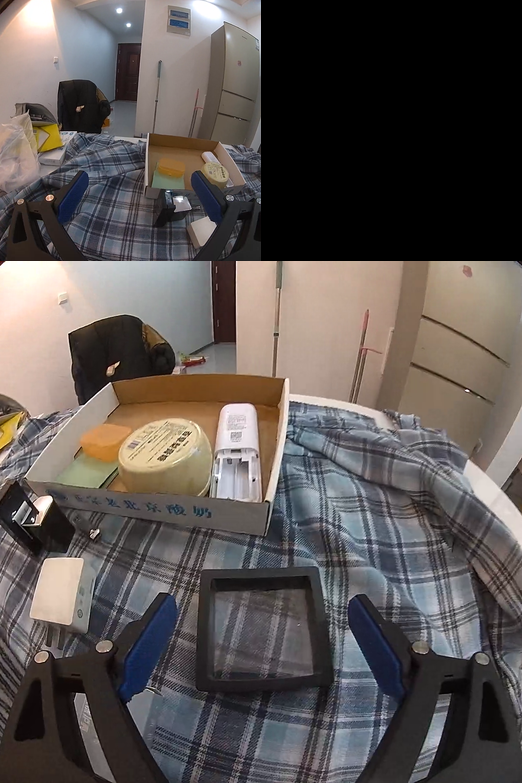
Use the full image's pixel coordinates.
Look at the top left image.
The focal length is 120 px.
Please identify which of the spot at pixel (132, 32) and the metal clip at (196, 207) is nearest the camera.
the metal clip at (196, 207)
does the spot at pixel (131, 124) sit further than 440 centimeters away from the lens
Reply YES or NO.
NO
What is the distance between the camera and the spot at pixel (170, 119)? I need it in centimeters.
Around 164.8 centimeters.
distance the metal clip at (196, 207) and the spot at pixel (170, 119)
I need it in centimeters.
156.5 centimeters
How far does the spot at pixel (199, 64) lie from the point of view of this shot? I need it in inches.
49.5 inches or so.
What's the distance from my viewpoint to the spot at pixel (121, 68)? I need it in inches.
153.6 inches or so.
